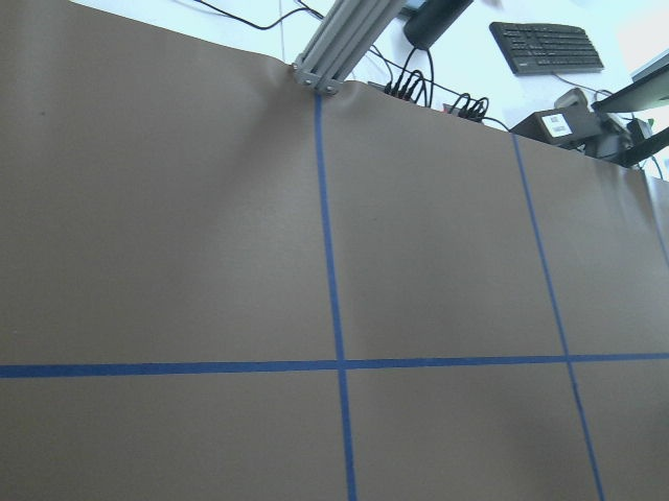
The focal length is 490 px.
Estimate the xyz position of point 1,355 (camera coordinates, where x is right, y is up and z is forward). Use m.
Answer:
(-0.266, -0.082, 0.385)

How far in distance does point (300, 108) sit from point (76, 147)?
10.93 inches

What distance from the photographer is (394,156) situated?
694 millimetres

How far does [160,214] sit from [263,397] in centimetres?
21.1

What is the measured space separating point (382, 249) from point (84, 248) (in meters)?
0.34

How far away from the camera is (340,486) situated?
483mm

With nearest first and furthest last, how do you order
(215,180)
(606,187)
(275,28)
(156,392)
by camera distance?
(156,392) < (215,180) < (275,28) < (606,187)

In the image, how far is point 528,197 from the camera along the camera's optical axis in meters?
0.82

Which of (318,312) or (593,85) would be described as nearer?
(318,312)

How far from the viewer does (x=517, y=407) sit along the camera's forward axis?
63.9 centimetres

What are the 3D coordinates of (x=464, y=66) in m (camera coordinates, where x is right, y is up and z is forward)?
(0.282, 0.405, 1.052)

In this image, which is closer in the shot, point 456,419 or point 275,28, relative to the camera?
point 456,419

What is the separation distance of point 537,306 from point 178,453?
1.797ft

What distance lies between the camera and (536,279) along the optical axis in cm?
75.2

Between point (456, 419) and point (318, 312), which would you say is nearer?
point (318, 312)

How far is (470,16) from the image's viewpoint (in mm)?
1151

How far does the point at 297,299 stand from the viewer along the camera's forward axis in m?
0.54

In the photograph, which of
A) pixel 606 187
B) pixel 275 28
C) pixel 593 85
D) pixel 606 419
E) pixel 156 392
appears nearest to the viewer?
pixel 156 392

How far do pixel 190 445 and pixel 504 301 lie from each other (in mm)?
470

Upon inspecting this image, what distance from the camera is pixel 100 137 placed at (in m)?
0.49

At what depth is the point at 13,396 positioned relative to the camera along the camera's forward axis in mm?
380

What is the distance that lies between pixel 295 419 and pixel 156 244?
0.22 meters

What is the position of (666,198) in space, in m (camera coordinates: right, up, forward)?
(0.741, 0.120, 1.079)
